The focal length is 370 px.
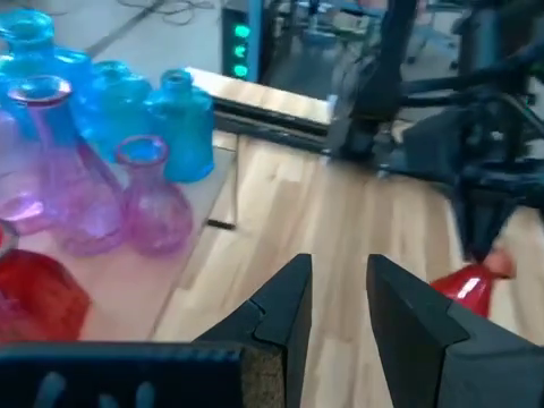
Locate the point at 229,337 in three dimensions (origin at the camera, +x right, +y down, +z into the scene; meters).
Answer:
(-0.007, 0.022, 0.061)

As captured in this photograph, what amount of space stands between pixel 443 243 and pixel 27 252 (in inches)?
21.33

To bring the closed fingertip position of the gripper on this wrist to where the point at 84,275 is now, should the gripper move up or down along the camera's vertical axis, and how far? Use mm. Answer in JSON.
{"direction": "down", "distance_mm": 40}

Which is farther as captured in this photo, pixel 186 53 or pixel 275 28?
pixel 186 53

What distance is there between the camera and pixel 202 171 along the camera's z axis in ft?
1.338

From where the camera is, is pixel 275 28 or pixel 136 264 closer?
pixel 136 264

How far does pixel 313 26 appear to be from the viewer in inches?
95.52

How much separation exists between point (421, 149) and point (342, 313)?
280 mm

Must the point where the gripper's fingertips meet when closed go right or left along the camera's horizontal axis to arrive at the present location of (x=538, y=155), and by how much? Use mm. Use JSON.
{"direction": "right", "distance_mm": 177}

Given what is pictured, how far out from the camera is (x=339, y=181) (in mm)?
647

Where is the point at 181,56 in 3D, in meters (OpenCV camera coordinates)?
(-0.584, -0.971, 2.484)

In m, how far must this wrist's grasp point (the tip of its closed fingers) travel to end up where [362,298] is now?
0.413

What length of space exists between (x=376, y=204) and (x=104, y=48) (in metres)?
2.423

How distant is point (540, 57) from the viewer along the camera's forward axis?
8.20 inches

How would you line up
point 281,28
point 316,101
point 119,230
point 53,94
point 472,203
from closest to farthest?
point 53,94
point 472,203
point 119,230
point 316,101
point 281,28

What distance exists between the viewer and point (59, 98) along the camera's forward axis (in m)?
0.252

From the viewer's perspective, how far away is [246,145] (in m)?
0.689

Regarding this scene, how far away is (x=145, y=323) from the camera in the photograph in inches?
11.83

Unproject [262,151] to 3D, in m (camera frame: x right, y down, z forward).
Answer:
(-0.016, -0.097, 0.683)

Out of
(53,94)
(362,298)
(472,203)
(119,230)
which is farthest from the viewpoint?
(362,298)

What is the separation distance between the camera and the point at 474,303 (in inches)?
12.05

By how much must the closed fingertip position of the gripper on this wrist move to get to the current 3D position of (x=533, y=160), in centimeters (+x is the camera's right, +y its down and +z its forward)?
(16.7, -5.2, 13.8)

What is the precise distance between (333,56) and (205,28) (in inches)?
39.53

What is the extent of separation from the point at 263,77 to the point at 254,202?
1.775 meters

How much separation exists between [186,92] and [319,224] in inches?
11.86

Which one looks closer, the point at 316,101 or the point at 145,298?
the point at 145,298

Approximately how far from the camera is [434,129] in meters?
0.251
